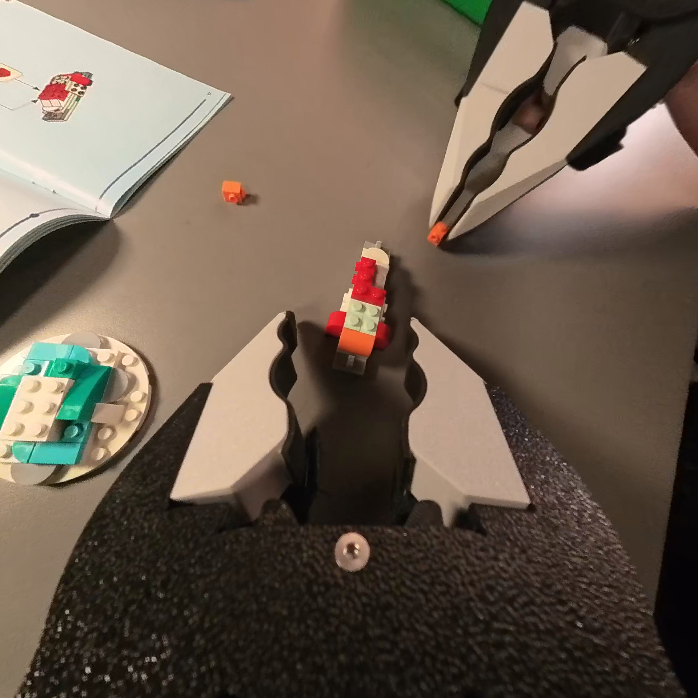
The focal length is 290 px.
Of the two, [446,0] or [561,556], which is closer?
[561,556]

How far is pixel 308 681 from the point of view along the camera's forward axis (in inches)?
1.47

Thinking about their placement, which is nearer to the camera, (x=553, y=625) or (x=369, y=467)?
(x=553, y=625)

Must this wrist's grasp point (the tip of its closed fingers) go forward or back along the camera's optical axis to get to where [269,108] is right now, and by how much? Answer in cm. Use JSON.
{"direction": "forward", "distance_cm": 5.8}

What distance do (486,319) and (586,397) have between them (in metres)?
0.07

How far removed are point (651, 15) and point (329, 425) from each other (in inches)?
8.77

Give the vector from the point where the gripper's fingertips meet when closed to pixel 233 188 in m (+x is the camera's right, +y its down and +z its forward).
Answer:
(-0.068, -0.079, 0.019)

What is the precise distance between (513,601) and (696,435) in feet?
0.71

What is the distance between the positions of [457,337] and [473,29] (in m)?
0.34

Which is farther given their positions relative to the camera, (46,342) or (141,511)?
(46,342)

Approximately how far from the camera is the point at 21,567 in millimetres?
108

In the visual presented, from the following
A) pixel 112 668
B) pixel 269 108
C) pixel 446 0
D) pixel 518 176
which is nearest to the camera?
pixel 112 668

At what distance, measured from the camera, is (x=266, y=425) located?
0.08m

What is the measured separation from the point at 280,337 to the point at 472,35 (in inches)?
14.77

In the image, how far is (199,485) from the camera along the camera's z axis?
64 millimetres

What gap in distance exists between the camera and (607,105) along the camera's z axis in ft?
0.44

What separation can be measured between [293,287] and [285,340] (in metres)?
0.05

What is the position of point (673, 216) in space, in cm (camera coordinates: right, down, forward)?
(25.9, -10.6, 23.4)

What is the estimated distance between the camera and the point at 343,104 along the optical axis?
22.3cm

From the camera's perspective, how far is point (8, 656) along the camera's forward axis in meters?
0.10

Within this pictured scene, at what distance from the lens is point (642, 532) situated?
0.474 ft

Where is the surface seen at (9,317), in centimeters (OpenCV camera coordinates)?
(-15.9, -1.5, 13.7)

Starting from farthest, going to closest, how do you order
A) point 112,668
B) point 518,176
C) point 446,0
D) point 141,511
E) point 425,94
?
point 446,0 > point 425,94 > point 518,176 > point 141,511 > point 112,668

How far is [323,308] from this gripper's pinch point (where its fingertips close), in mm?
19

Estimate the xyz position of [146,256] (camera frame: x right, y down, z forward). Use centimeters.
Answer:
(-10.9, -4.9, 15.7)

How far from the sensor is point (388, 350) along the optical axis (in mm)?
159

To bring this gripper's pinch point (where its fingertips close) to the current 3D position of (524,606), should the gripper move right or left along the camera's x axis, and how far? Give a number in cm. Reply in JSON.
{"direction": "right", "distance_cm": 2.6}
